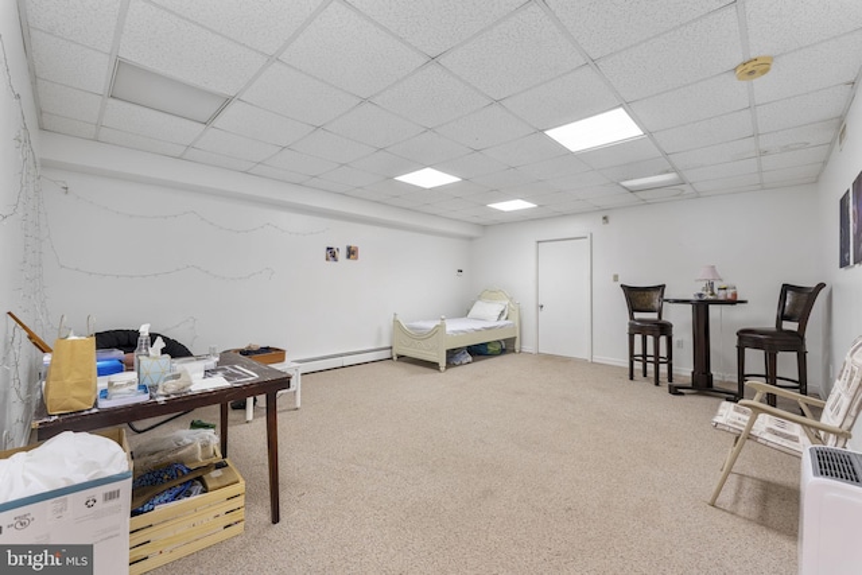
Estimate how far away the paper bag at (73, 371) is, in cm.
130.1
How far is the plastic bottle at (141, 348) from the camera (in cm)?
169.1
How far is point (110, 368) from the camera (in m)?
1.727
